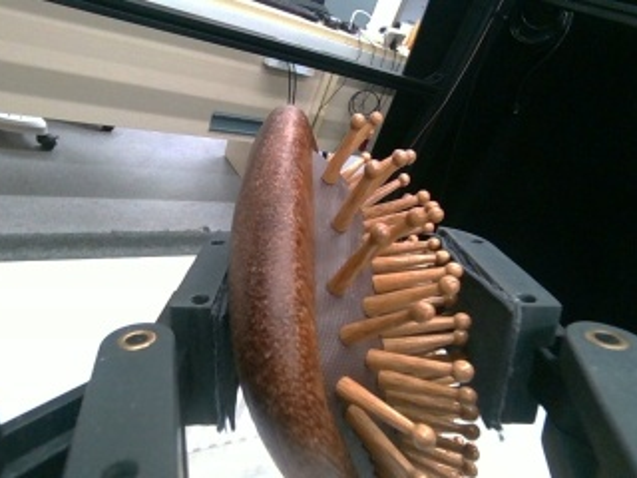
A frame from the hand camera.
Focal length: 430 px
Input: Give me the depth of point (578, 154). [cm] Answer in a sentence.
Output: The distance from the camera to point (578, 154) is 121 cm.
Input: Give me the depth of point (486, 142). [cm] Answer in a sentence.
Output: The distance from the camera to point (486, 142) is 140 cm.
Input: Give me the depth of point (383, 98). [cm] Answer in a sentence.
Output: The distance from the camera to point (383, 98) is 160 cm.
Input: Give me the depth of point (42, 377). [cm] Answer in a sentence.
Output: The distance from the camera to point (42, 377) is 24 cm.
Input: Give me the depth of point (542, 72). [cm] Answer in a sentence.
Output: The distance from the camera to point (542, 72) is 128 cm.
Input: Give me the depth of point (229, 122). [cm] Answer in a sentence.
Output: The distance from the camera to point (229, 122) is 140 cm.
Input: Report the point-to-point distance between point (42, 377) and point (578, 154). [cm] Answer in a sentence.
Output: Measured point to point, point (42, 377) and point (578, 154) are 134 cm apart.
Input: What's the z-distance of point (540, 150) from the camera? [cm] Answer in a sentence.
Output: The camera is separated from point (540, 150) by 129 cm.
